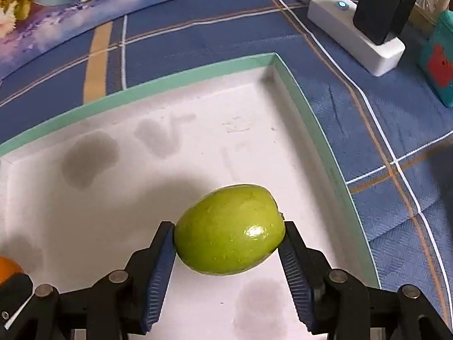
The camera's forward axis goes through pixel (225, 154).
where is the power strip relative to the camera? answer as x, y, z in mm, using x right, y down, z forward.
116, -163, 227
